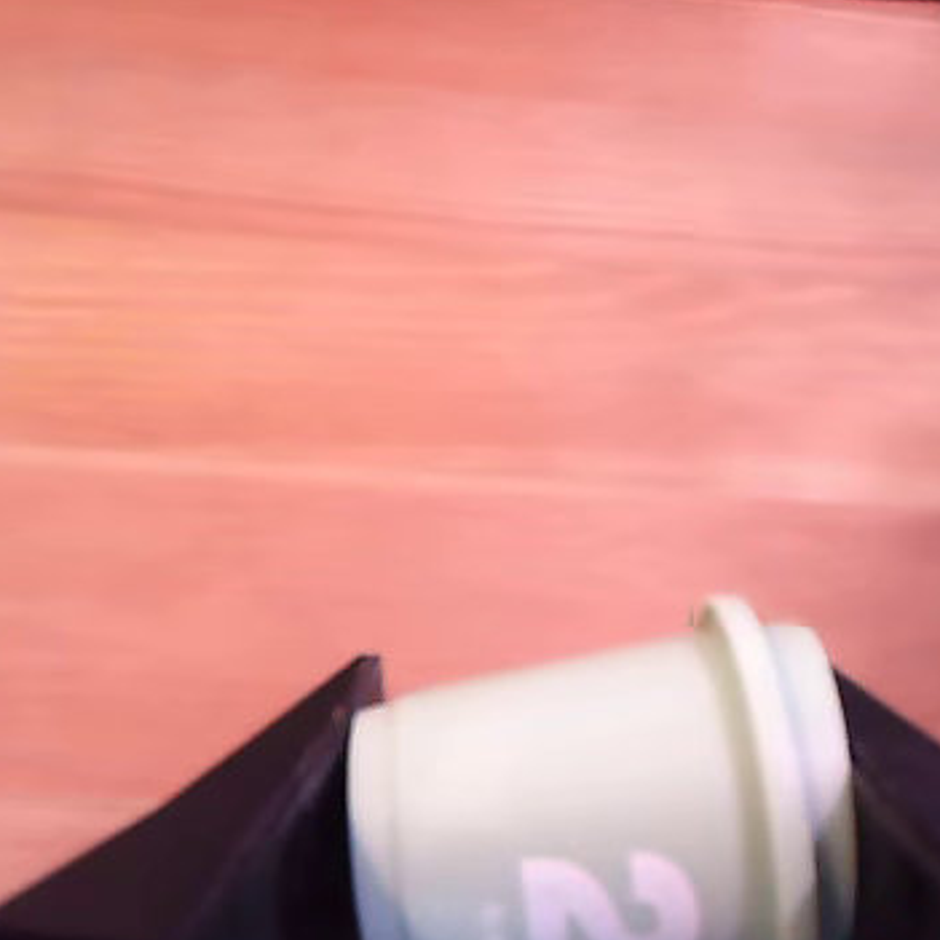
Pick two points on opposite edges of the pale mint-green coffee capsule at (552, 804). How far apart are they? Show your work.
True span ≈ 4.3 cm
Edges: (346, 804), (852, 804)
Apparent span = 852 - 346 = 506 px
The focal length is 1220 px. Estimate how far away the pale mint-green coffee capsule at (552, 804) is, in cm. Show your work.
Distance from the camera = focal length · true span / apparent span = 1220 · 4.3 / 506 = 10.4 cm
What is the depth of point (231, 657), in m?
0.142
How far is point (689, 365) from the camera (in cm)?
18.5
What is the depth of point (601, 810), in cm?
10.2
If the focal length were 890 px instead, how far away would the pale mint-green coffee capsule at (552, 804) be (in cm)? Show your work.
Distance from the camera = focal length · true span / apparent span = 890 · 4.3 / 506 = 7.6 cm
